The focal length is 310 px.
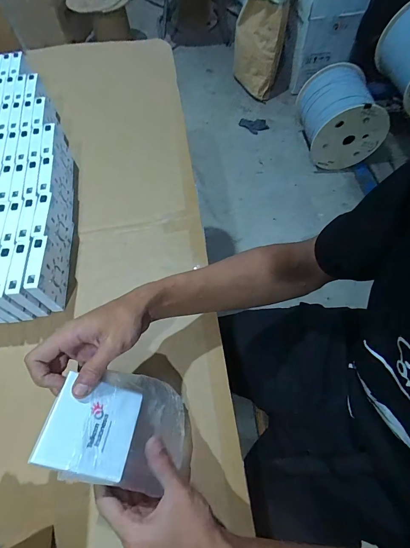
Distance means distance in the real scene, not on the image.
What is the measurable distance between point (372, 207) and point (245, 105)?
5.387 ft

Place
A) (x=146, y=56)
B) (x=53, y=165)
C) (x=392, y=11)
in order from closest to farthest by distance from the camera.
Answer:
(x=53, y=165) → (x=146, y=56) → (x=392, y=11)

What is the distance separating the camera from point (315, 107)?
4.691 ft

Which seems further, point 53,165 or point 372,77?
point 372,77

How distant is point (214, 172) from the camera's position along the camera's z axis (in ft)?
5.049

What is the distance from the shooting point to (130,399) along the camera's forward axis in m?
0.343

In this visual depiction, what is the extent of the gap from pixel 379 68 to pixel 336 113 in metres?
0.509

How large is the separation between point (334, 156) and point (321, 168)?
3.30 inches

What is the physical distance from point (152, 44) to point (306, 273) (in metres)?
0.769

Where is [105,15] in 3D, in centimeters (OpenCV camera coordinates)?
(-58.9, -152.7, 182.6)

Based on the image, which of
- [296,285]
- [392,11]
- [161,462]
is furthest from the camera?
[392,11]

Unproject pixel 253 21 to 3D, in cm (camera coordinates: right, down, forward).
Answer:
(24.3, -126.2, 154.4)

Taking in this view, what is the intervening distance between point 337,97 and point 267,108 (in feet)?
1.650

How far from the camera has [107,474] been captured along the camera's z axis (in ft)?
0.978

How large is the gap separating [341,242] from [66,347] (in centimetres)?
35.8

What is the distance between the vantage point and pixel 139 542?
288mm

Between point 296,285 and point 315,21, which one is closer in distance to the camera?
point 296,285

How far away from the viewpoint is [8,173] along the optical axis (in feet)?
1.704

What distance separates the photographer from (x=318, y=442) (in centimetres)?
43.7

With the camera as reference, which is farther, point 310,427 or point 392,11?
point 392,11

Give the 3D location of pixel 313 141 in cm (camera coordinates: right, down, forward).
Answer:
(50.5, -61.6, 144.1)

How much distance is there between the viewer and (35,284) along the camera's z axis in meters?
0.423

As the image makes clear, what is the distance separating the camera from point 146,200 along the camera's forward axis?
1.930 feet
